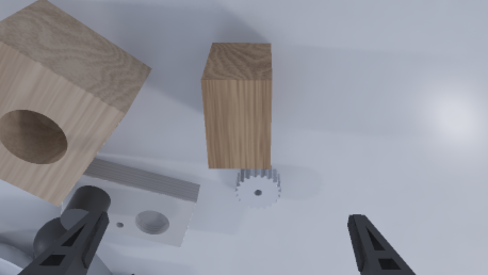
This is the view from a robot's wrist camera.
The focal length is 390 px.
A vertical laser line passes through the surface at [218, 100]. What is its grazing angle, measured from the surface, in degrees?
90
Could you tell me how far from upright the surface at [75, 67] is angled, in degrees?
0
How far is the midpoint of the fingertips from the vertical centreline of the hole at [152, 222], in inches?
6
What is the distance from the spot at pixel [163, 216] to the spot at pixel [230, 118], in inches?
5
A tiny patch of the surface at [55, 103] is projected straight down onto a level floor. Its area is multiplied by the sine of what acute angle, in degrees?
90
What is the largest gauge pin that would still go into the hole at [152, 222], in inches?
1
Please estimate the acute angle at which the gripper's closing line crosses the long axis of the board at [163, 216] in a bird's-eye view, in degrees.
18
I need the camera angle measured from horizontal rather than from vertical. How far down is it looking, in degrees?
55
